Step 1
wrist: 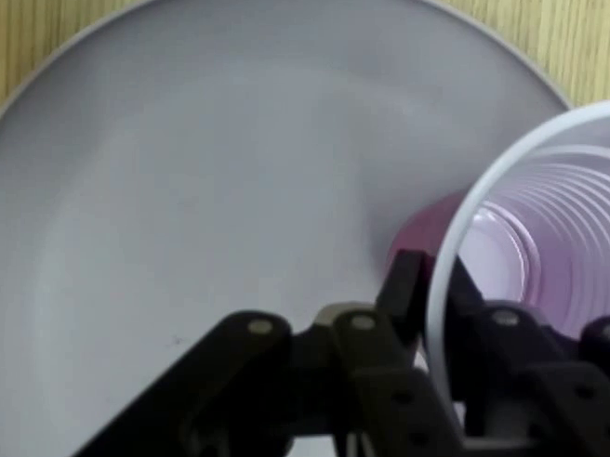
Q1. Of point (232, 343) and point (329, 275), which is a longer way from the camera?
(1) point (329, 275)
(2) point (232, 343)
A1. (1)

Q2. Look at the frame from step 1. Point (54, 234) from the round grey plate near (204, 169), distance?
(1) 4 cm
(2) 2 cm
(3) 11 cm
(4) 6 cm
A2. (4)

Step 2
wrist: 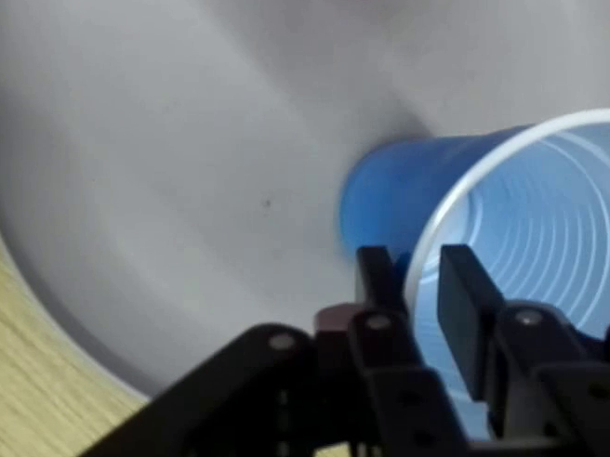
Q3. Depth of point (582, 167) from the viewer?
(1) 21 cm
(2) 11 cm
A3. (1)

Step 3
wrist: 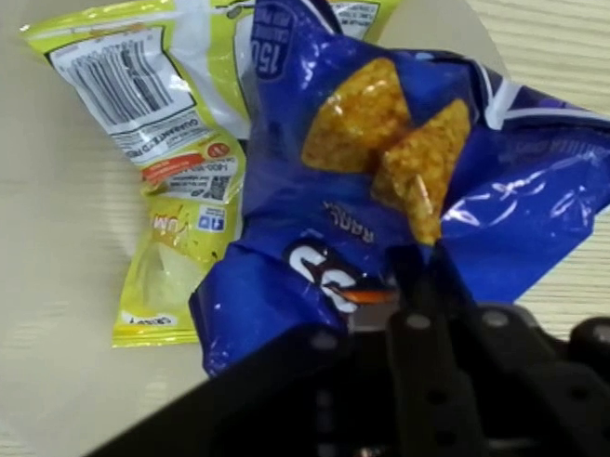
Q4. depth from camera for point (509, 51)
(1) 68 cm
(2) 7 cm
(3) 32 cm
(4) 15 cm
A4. (3)

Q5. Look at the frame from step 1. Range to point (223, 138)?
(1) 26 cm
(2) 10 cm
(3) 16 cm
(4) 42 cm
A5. (1)

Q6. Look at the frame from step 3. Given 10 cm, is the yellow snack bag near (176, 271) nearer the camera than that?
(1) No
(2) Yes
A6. (1)

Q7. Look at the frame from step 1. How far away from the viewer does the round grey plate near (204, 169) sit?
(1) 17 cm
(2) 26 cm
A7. (2)

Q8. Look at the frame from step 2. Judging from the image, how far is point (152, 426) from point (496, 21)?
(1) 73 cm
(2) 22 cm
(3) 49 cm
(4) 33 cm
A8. (2)

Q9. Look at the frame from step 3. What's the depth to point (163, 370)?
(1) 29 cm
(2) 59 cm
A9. (1)

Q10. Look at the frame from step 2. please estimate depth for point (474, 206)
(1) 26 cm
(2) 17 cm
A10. (1)

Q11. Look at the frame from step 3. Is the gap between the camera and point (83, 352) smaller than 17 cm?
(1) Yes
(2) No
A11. (2)

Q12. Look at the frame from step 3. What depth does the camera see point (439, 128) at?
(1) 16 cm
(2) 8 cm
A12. (1)

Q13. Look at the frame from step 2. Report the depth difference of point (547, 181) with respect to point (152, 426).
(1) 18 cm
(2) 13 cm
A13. (2)

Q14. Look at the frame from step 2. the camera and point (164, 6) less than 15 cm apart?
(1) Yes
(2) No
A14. (2)

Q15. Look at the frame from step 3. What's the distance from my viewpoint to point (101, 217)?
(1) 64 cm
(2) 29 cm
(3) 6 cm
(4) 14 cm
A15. (2)

